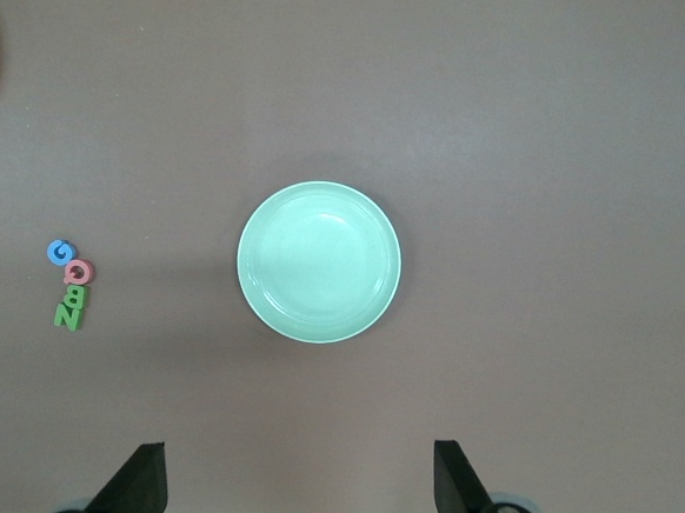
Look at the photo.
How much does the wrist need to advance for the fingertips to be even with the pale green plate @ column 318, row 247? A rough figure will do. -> 0.41 m
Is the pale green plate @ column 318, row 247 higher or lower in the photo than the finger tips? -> higher
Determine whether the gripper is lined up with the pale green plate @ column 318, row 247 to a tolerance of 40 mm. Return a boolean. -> false
